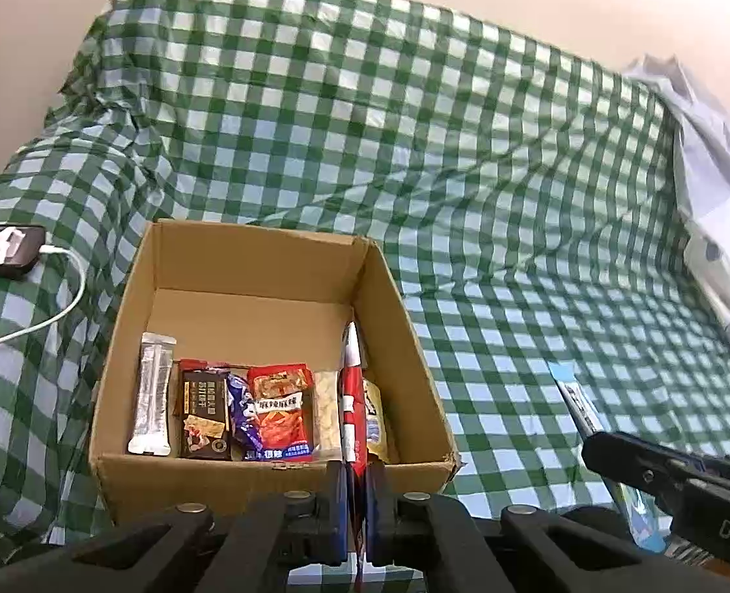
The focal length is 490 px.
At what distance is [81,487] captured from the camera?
36.7 cm

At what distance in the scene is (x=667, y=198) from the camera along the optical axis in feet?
3.297

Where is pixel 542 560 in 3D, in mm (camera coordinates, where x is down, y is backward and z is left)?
(43, -69, -30)

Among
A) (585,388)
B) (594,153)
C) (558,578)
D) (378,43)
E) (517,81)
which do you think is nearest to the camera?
(558,578)

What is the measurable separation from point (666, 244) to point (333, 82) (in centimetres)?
87.4

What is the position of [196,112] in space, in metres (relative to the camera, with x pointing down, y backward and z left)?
(-0.314, -0.737, 0.276)

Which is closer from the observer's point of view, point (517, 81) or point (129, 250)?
point (129, 250)

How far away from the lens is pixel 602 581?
0.058m

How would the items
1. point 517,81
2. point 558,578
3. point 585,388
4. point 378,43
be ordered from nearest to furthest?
point 558,578 < point 585,388 < point 378,43 < point 517,81

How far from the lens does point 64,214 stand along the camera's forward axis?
0.480 m

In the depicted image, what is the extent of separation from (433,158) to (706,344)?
27.98 inches

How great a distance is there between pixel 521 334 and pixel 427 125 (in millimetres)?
403

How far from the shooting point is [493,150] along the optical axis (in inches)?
33.66

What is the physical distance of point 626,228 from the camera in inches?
39.05

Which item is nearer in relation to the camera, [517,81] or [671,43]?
[517,81]

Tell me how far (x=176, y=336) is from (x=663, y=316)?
0.947 metres

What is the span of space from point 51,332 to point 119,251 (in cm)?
27.6

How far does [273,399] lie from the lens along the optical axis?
0.473m

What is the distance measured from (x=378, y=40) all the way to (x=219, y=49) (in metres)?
0.268

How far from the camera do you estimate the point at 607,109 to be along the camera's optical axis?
2.931 feet

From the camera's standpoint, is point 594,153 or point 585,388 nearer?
point 585,388

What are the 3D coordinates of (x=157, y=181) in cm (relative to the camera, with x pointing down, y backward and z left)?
(-19.3, -71.8, 33.1)

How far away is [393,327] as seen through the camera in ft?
1.693
